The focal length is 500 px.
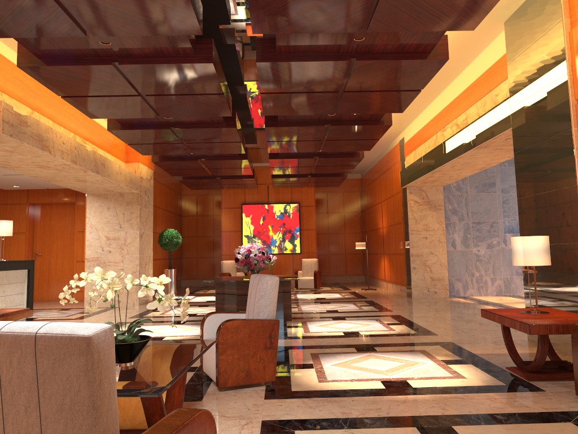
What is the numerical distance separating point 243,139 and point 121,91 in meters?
3.90

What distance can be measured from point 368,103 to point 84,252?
8.40 metres

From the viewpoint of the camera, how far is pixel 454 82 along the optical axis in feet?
29.5

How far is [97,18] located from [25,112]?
12.7 ft

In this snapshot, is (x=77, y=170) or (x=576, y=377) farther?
(x=77, y=170)

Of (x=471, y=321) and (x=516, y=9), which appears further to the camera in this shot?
(x=471, y=321)

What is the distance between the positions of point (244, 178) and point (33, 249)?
6.14 meters

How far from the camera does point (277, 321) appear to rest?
177 inches

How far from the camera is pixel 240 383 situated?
431cm

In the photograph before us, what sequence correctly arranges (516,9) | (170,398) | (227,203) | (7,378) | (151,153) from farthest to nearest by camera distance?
(227,203) → (151,153) → (516,9) → (170,398) → (7,378)

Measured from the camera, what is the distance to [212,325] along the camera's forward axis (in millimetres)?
4885

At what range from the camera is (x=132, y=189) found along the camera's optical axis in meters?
11.8

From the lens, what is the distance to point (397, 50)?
18.3ft

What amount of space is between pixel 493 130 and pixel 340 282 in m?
12.7

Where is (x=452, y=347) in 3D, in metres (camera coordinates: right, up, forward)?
(1.95, -1.79, 5.95)

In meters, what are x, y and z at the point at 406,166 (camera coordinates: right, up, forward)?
(2.93, 0.75, 12.51)

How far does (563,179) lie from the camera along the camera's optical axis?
541 cm

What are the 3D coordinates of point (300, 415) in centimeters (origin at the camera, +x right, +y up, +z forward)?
(8, -157, 362)

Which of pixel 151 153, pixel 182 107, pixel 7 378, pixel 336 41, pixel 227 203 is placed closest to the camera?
pixel 7 378

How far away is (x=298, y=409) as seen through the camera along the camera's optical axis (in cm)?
375

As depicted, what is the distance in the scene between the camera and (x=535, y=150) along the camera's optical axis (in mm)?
5989

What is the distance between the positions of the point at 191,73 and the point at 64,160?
11.4ft

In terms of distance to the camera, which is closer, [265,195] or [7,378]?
[7,378]
